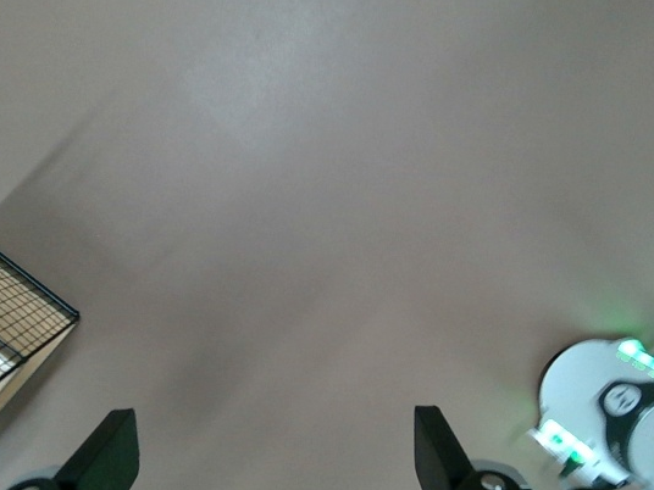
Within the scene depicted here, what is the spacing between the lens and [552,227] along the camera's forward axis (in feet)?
2.130

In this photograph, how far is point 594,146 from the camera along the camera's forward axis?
64.2 centimetres

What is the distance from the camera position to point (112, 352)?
0.576 metres

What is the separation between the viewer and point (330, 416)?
636 mm

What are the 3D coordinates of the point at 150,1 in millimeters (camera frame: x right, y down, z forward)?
(-202, -279, 527)

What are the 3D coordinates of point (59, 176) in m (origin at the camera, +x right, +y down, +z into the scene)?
(-0.314, -0.081, 0.537)

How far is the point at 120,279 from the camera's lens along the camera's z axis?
0.565 metres

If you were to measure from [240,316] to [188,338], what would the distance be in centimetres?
7.1

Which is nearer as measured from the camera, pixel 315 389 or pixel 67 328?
pixel 67 328

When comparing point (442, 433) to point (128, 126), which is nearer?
point (442, 433)

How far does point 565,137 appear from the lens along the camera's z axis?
0.633m

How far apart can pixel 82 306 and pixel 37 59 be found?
0.957 feet

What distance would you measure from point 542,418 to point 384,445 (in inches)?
8.97

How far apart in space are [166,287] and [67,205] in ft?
0.494

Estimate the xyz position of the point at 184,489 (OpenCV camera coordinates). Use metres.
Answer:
(-0.189, 0.326, 0.617)

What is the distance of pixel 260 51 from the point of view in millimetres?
555

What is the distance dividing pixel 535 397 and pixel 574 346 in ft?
0.299

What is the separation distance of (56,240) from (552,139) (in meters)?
0.638

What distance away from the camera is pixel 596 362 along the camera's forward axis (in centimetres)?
63.5

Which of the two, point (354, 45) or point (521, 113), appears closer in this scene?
point (354, 45)

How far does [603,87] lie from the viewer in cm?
63.2

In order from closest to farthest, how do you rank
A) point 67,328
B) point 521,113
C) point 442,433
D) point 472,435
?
point 442,433 < point 67,328 < point 521,113 < point 472,435

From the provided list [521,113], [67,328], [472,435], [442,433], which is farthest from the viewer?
[472,435]
